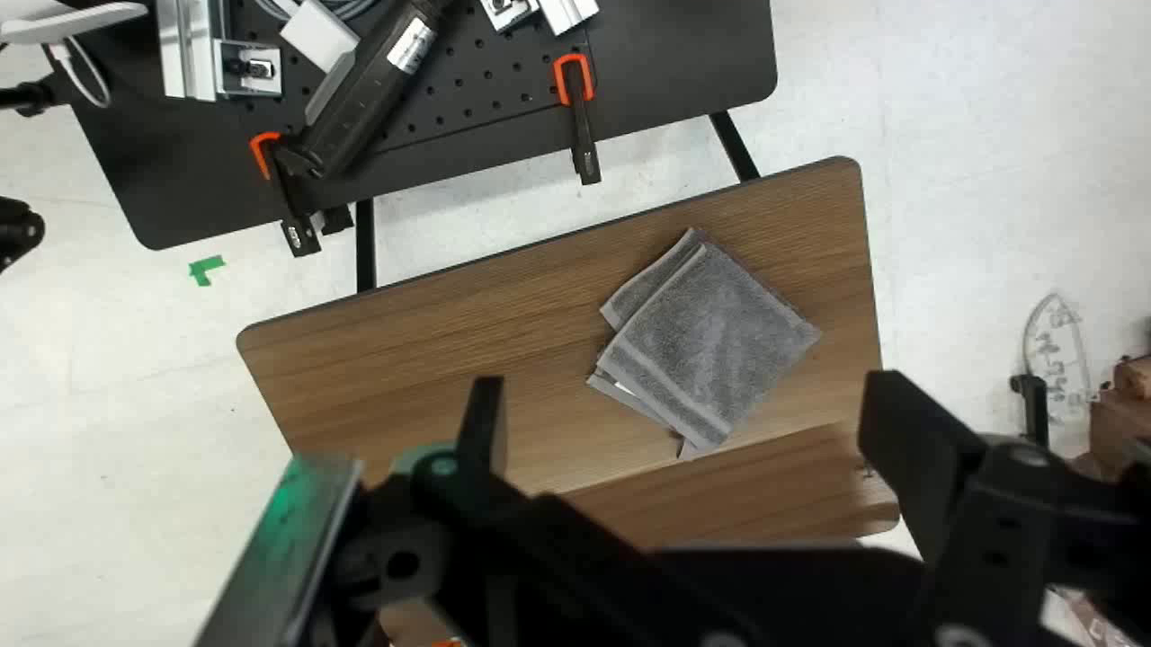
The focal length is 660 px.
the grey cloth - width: 192 mm
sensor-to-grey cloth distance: 673 mm
